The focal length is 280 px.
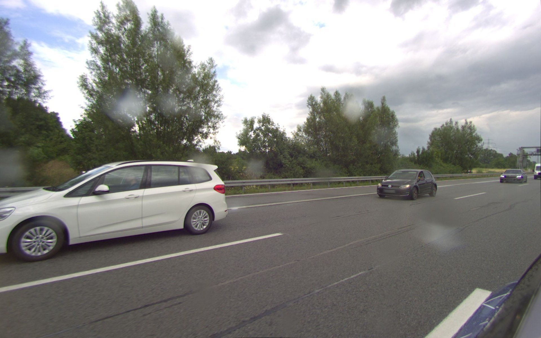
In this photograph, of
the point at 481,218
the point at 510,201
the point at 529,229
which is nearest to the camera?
the point at 529,229

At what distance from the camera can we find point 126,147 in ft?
46.7

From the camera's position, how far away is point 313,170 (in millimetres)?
22989

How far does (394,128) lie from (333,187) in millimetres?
15750

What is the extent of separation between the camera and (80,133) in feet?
79.1

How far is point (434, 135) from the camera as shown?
52.7 meters

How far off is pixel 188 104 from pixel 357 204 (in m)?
10.6

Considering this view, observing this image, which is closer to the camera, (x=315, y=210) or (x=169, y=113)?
(x=315, y=210)

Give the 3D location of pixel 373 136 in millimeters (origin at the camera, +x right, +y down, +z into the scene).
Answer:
(10750, -2825, 28242)

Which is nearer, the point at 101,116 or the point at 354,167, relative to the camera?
the point at 101,116

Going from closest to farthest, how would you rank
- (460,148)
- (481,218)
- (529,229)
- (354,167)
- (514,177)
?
(529,229)
(481,218)
(354,167)
(514,177)
(460,148)

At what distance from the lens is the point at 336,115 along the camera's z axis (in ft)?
88.2

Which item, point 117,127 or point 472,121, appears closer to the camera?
point 117,127

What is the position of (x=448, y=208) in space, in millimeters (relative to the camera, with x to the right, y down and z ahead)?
(6635, 1498, 10218)

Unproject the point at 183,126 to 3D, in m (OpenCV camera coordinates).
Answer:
(-5.24, -2.40, 17.66)

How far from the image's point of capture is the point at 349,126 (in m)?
27.5

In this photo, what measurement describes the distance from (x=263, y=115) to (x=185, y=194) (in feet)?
64.3

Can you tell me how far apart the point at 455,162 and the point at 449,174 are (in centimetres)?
1633

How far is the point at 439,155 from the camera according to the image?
150 feet

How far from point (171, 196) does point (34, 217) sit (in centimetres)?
222

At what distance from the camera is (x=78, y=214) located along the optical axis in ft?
15.9

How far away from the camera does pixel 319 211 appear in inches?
370

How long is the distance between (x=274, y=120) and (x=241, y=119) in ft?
10.6
